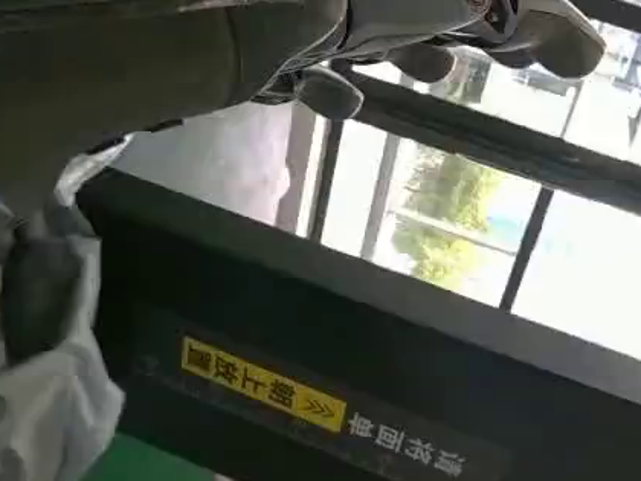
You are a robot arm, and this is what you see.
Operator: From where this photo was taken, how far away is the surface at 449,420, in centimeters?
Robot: 30.6cm or so.
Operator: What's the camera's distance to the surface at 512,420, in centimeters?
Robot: Maybe 29.1cm.
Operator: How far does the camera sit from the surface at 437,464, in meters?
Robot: The surface at 437,464 sits about 0.319m away.
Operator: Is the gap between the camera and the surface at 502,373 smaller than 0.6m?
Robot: Yes
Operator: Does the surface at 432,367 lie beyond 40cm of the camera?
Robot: No
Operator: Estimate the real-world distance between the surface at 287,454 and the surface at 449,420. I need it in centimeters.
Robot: Roughly 9.9cm.
